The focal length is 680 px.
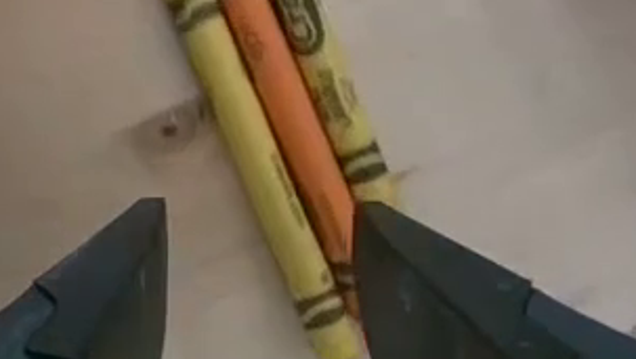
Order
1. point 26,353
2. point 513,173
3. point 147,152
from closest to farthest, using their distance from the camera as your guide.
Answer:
point 26,353, point 147,152, point 513,173

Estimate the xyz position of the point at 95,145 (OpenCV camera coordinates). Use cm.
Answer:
(-4.1, -0.6, 12.3)

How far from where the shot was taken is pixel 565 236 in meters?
0.153

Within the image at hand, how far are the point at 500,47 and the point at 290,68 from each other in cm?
4.6

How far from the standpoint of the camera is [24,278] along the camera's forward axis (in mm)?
122

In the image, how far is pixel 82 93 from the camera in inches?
4.74

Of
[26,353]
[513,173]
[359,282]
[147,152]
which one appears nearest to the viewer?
[26,353]

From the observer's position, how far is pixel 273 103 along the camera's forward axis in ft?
0.411

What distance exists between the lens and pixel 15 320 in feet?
0.211

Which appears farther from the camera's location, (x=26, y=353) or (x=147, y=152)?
(x=147, y=152)

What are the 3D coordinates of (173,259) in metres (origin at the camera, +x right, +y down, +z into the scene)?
(-0.028, 0.015, 0.130)

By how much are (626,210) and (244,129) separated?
85mm

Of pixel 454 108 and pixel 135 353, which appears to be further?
pixel 454 108

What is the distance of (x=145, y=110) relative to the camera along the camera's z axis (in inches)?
4.89

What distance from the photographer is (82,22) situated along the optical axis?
119mm

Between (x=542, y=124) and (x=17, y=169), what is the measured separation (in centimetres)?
10.5

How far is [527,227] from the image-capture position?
0.151m

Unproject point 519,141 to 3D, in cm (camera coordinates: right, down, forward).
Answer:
(4.0, -0.8, 14.7)

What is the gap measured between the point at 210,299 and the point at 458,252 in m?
0.059

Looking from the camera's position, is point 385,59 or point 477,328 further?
point 385,59

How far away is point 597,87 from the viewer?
15.1 cm

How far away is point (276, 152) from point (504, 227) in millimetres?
53

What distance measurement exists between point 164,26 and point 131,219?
0.148ft
